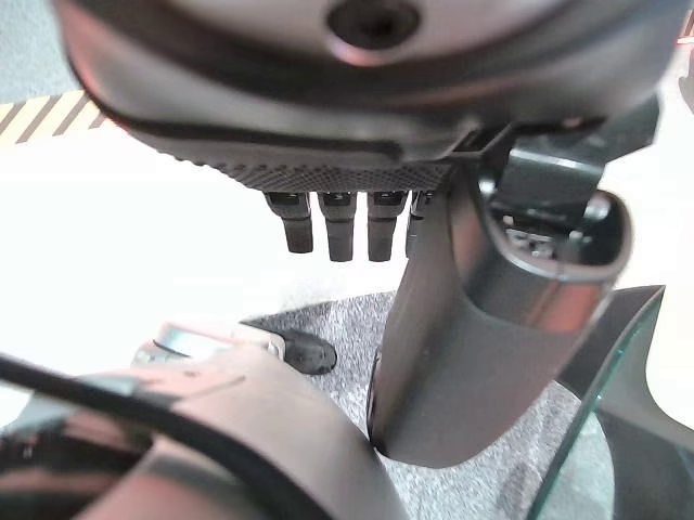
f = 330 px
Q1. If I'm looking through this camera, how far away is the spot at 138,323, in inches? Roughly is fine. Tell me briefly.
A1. In camera coordinates, the spot at 138,323 has a depth of 23 in.

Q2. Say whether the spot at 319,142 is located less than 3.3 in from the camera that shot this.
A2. yes

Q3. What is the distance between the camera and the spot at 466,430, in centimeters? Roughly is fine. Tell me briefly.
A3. The range from the camera to the spot at 466,430 is 10 cm.

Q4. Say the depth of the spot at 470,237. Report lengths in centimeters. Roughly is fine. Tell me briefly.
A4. The range from the camera to the spot at 470,237 is 7 cm.

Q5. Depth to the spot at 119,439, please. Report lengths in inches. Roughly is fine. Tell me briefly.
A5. In this image, the depth of the spot at 119,439 is roughly 3 in.

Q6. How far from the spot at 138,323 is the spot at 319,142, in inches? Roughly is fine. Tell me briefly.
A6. distance from the spot at 319,142 to the spot at 138,323 is roughly 26 in

